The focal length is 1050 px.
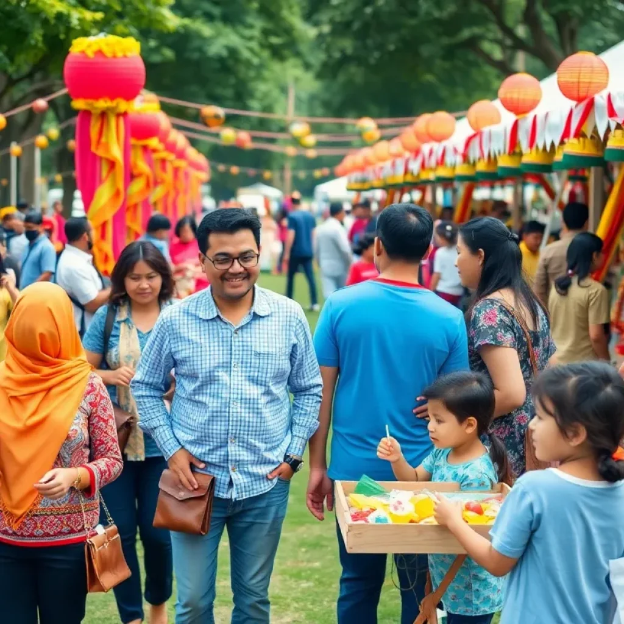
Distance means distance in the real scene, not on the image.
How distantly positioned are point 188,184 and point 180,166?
4642mm

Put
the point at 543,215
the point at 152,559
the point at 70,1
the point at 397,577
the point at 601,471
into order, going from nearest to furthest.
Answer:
the point at 601,471 < the point at 152,559 < the point at 397,577 < the point at 70,1 < the point at 543,215

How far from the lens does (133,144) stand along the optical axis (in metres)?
13.7

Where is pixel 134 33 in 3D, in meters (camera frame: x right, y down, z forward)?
(-2.99, -4.69, 17.73)

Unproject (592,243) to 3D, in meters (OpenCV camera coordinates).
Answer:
(2.05, -0.50, 7.68)

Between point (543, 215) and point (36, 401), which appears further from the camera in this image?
point (543, 215)

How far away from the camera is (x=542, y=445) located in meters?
2.79

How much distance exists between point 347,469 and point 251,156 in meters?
51.2

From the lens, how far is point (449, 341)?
12.3ft

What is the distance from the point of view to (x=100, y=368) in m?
4.84

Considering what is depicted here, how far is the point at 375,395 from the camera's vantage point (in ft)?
12.3

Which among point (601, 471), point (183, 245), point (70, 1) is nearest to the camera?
point (601, 471)

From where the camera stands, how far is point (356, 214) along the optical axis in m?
19.3

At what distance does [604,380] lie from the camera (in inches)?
108

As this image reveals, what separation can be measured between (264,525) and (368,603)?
489 millimetres

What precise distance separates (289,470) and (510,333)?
0.98m

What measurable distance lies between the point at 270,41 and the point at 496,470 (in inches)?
983

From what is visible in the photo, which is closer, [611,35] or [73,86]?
[73,86]

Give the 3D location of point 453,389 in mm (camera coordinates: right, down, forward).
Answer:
(472, 258, 3525)

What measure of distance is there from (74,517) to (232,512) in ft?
1.76

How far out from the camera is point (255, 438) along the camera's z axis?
3.59 m

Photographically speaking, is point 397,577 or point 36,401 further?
point 397,577

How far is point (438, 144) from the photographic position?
530 inches
